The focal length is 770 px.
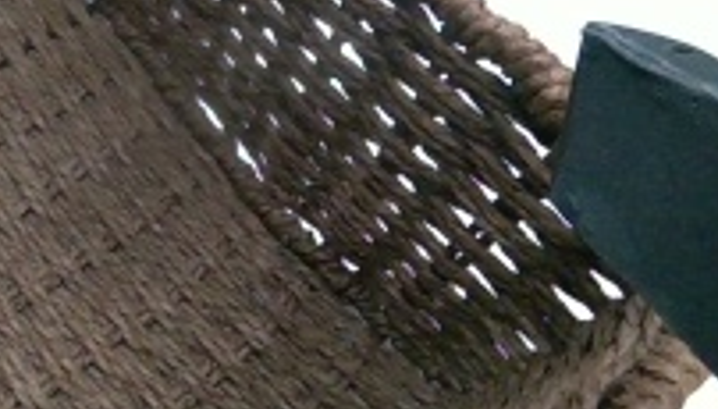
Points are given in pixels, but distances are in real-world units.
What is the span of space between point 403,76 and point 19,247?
0.13 metres

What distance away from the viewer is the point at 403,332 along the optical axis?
24.3 cm

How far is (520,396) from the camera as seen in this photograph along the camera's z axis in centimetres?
18.7

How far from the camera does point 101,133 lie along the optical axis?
247 millimetres

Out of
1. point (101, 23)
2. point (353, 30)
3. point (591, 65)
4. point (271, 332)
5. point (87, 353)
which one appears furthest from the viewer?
point (101, 23)

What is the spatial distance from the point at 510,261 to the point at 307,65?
0.07m

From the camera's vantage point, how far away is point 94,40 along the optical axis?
0.26 m

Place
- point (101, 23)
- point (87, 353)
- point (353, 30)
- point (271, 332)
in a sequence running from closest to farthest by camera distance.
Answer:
point (353, 30) → point (87, 353) → point (271, 332) → point (101, 23)

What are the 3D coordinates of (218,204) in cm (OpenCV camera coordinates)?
(-4.6, 0.0, 25.0)

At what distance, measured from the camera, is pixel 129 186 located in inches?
9.56

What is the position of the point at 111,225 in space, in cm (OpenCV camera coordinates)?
(-7.7, 0.7, 23.4)

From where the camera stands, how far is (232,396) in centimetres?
22.4

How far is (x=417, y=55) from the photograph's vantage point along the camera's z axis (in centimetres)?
17.8

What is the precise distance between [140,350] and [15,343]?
0.04m

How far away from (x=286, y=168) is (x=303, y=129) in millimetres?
23

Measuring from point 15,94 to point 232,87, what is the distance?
7.6cm

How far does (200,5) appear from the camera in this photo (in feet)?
0.73

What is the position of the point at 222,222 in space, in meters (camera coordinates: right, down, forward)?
(-0.045, 0.006, 0.248)

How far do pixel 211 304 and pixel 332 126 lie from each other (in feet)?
0.22

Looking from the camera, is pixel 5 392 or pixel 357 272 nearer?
pixel 5 392

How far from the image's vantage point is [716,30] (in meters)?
0.38

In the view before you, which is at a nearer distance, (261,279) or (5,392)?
(5,392)

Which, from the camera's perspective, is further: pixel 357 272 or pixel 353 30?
pixel 357 272
